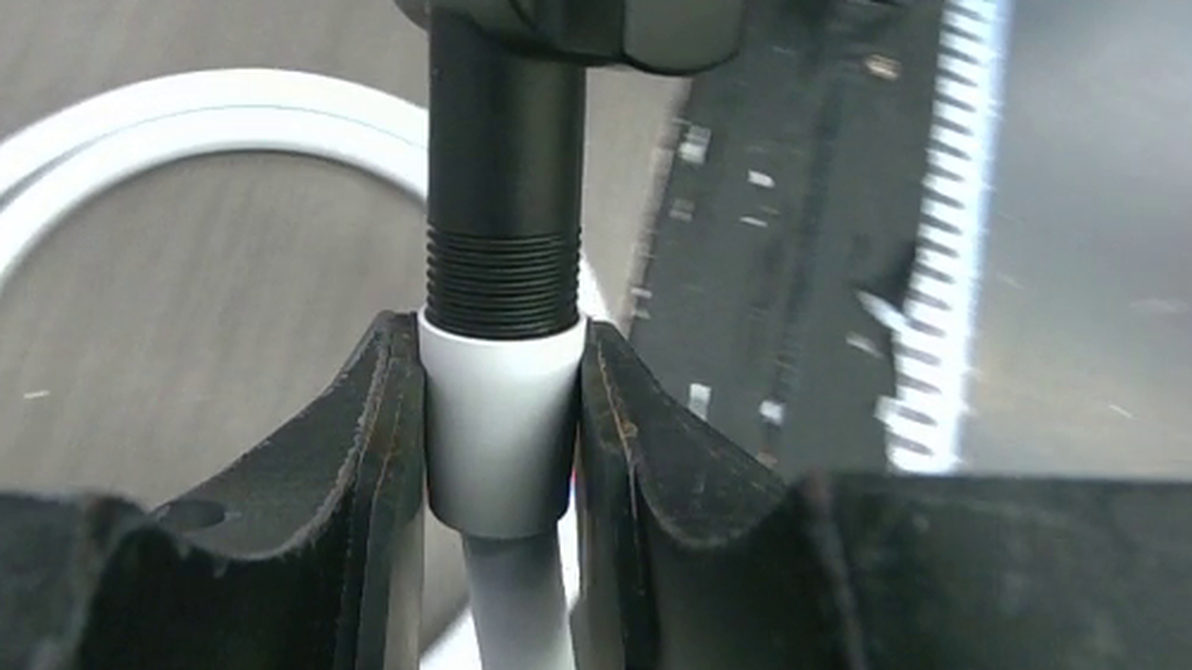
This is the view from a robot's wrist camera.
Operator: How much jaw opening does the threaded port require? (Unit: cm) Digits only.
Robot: 1.3
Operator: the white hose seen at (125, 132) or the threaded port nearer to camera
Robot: threaded port
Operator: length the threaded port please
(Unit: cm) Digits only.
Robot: 1.9
